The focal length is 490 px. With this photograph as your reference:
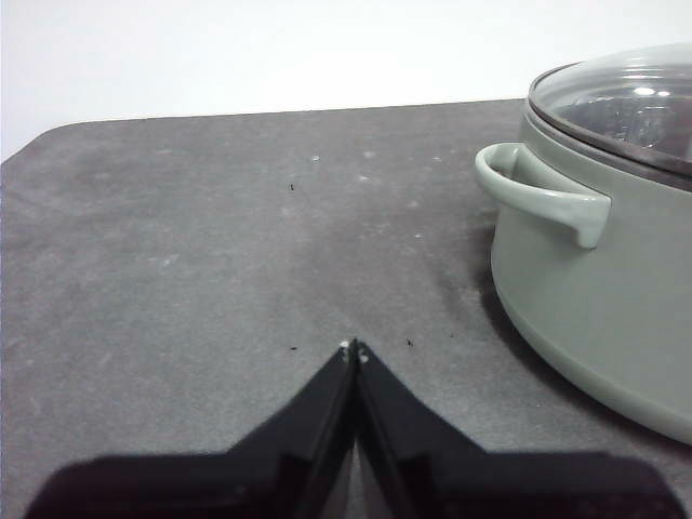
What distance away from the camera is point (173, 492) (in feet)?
0.171

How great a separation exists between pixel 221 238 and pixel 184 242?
30 mm

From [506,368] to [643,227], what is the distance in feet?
0.401

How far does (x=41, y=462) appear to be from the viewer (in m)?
0.244

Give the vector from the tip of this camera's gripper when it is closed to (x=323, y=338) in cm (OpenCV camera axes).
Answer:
(-1.9, 2.4, 18.3)

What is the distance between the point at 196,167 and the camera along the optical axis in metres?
0.561

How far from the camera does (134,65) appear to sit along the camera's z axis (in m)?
0.681

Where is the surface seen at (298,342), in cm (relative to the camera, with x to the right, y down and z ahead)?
(-3.5, 5.3, 31.3)

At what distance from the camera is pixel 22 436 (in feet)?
0.840

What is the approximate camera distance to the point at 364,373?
109mm

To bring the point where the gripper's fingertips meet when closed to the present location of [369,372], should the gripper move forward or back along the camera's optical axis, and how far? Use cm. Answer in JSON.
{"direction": "back", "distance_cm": 2.3}

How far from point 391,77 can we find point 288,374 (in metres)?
0.568

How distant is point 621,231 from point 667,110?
17.0cm

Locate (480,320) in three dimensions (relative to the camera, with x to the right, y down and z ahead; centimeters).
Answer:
(8.4, 4.0, 32.8)

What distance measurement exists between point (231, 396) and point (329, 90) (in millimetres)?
564

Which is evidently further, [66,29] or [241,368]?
[66,29]

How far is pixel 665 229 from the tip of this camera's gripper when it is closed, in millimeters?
143

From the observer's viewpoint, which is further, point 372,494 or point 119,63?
point 119,63

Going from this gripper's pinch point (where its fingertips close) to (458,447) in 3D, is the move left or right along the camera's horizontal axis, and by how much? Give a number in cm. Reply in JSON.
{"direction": "right", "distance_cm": 1.7}

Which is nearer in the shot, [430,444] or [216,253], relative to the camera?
[430,444]

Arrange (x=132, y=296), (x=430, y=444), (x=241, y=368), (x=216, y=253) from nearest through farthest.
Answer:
1. (x=430, y=444)
2. (x=241, y=368)
3. (x=132, y=296)
4. (x=216, y=253)

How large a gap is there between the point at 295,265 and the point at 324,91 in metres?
0.430

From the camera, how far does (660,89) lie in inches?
12.66

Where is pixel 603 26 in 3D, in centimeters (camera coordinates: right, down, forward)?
(37.1, -34.7, 73.2)

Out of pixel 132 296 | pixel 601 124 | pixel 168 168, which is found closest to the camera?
pixel 601 124

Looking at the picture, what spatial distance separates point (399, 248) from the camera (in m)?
0.407

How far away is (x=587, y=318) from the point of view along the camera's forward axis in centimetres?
23.7
